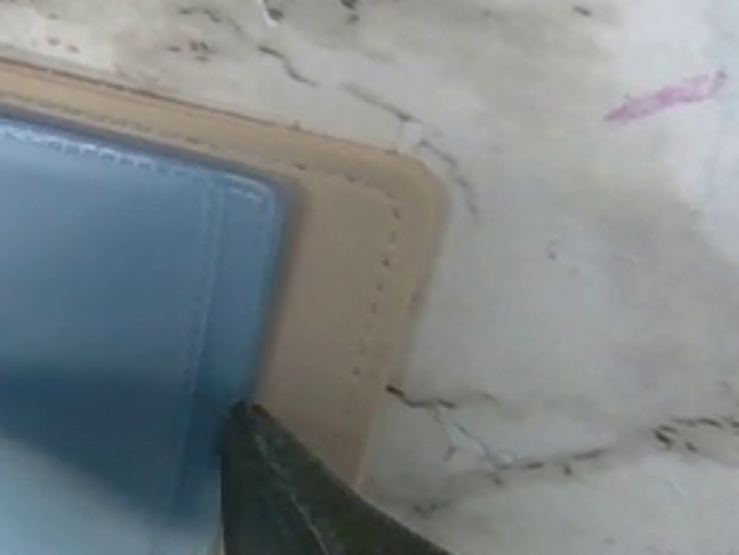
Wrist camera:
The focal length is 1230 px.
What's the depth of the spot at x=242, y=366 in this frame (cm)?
Approximately 15 cm.
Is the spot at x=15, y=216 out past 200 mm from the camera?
No.
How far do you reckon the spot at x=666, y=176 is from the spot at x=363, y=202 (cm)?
My estimate is 3 cm.
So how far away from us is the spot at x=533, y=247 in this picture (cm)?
Roughly 14 cm from the viewpoint.
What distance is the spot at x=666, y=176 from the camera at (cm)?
That's 13 cm.
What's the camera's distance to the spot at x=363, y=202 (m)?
Around 0.14 m.
